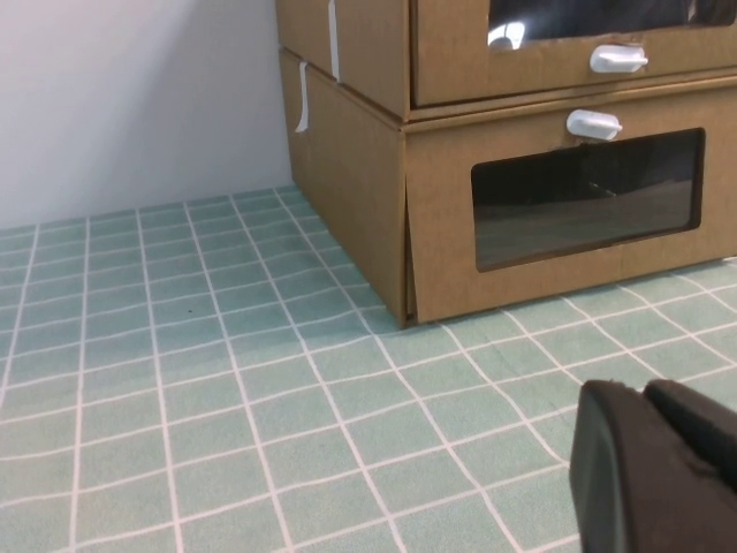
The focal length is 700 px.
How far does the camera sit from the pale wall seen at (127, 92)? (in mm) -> 594
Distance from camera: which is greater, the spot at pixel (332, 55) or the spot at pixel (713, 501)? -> spot at pixel (332, 55)
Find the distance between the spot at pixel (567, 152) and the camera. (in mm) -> 423
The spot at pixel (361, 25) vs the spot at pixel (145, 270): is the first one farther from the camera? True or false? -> False
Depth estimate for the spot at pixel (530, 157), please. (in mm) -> 415
